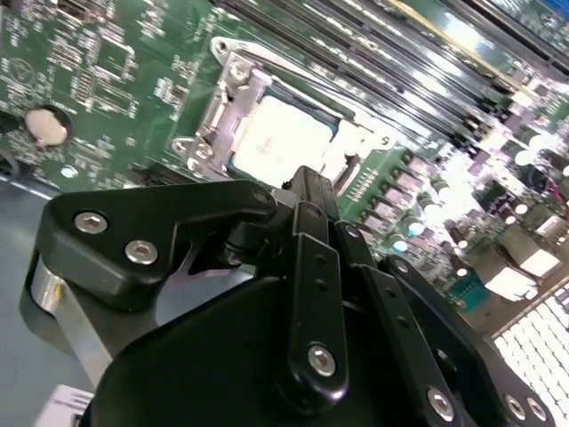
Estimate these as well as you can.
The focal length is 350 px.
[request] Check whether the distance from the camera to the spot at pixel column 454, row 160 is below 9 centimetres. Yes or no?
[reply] no
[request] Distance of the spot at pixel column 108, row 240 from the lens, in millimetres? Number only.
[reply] 72
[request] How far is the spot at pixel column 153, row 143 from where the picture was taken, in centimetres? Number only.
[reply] 19.3
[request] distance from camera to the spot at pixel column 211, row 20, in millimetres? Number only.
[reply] 161
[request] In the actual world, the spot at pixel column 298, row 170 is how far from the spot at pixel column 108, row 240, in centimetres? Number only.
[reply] 10.1
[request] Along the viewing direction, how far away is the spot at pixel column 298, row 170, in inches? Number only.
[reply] 6.3
